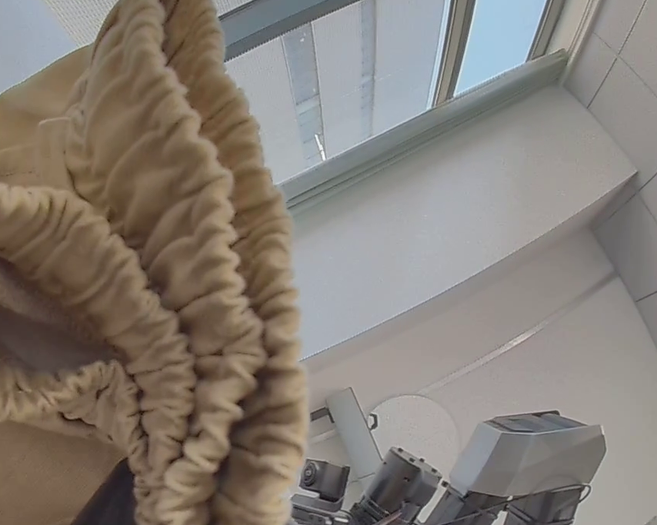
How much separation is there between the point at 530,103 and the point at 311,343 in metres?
1.999

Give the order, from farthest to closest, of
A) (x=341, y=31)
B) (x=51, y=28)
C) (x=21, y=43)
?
(x=341, y=31) > (x=51, y=28) > (x=21, y=43)

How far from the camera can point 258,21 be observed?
1277 millimetres

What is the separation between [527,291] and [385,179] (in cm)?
142.4

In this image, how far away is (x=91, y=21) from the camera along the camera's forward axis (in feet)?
3.291

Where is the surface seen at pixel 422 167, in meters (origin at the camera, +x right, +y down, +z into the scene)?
(0.543, -0.523, 2.305)

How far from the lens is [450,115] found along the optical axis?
7.368 feet

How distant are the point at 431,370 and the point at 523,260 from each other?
92.2cm

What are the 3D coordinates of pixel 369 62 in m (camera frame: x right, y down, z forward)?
(0.239, -0.929, 1.837)

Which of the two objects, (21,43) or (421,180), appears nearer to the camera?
(21,43)

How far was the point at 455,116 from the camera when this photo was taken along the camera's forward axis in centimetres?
227.0

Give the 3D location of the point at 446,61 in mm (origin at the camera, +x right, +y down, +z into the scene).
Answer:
(721, -1094, 2189)

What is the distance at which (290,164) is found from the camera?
2.148 m

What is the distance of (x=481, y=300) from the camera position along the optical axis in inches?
112.02

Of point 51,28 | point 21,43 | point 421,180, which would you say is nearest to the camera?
point 21,43

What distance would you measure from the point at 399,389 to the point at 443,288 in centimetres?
85.1

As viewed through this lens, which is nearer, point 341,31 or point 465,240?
point 341,31

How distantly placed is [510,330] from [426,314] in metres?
0.745

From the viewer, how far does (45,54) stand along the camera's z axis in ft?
1.854

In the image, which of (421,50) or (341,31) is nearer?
(341,31)

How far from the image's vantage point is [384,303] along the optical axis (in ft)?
6.999

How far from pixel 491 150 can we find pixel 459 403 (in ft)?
5.221

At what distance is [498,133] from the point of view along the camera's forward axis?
2387 millimetres
